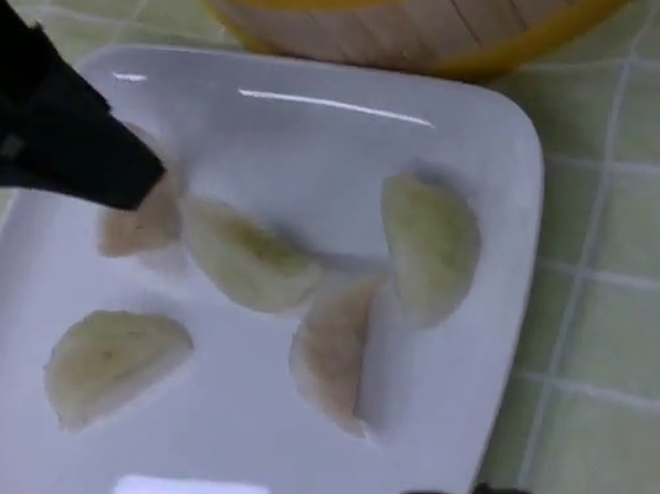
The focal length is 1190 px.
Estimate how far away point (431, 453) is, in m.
0.392
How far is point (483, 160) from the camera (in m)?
0.421
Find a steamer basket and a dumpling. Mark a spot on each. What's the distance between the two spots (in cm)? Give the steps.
Steamer basket: at (448, 3), depth ≈ 41.2 cm
Dumpling: at (121, 347), depth ≈ 45.0 cm
Offset across the image ≈ 17.3 cm
Depth offset = 45.0 - 41.2 = 3.8 cm
Distance = √(offset across the image² + depth offset²) = √(17.3² + 3.8²) = 17.7 cm
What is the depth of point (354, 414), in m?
0.405
